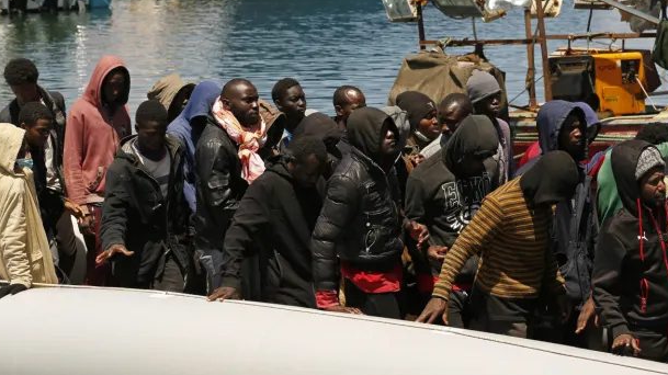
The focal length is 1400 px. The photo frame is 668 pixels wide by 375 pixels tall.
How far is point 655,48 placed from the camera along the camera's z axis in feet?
37.0

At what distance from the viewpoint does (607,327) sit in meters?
6.49

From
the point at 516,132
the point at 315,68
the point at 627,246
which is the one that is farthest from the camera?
the point at 315,68

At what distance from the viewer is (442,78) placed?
10919 millimetres

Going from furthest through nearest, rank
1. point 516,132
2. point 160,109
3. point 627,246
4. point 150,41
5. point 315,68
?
point 150,41, point 315,68, point 516,132, point 160,109, point 627,246

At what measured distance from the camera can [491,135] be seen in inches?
265

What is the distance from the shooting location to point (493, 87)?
795 centimetres

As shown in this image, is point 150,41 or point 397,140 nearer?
point 397,140

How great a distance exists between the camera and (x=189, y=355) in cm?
684

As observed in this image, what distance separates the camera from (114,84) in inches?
319

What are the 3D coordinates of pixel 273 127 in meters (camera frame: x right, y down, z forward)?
(-0.33, -0.33, 7.78)

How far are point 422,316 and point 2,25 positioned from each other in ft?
82.3

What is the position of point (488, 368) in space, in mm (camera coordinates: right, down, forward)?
(672, 791, 6136)

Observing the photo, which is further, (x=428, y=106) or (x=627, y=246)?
(x=428, y=106)

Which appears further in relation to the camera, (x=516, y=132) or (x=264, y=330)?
(x=516, y=132)

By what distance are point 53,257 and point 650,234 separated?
12.0 feet

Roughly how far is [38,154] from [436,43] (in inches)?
187

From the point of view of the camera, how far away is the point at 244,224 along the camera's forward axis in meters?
6.71

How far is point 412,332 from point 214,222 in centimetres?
140

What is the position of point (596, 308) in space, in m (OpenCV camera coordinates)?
(1.18, 0.55, 6.37)

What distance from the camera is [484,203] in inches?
252

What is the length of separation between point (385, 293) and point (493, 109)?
1644 millimetres

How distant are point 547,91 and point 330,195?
5274 mm
